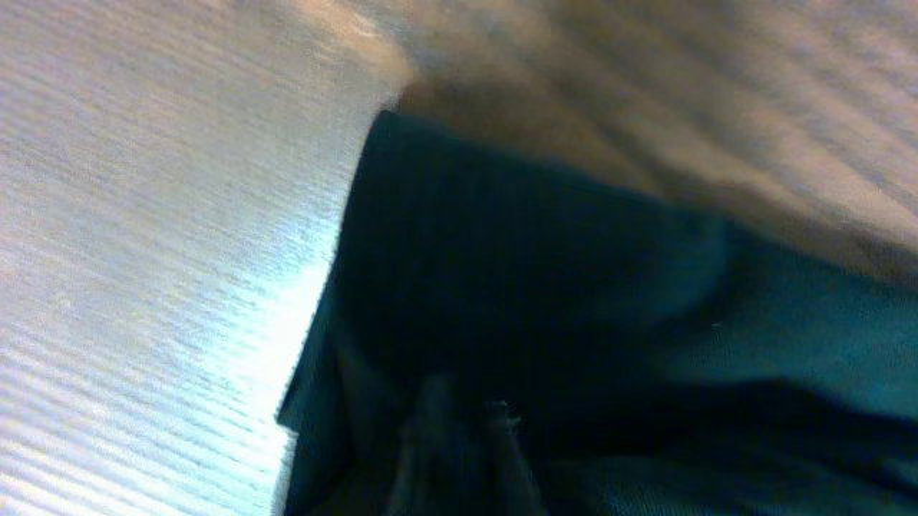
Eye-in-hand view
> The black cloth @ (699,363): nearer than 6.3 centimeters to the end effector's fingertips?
no
